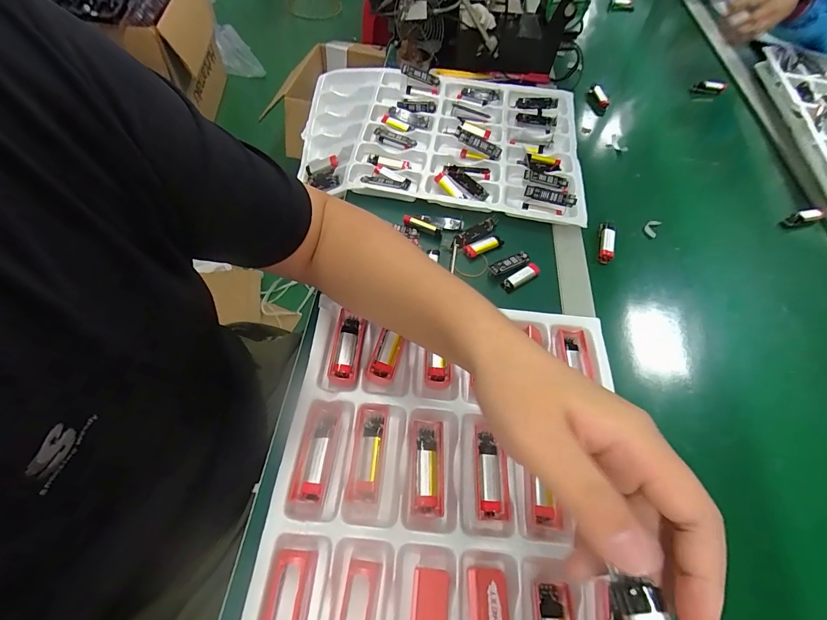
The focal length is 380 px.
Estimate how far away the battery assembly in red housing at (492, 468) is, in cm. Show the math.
Endpoints: (489, 431), (489, 520)
Physical size ≈ 8.1 cm
Size in the image = 520 − 431 = 89 px
Distance from the camera = focal length × physical size ÷ size in the image = 380 × 8.1 ÷ 89 = 34.6 cm
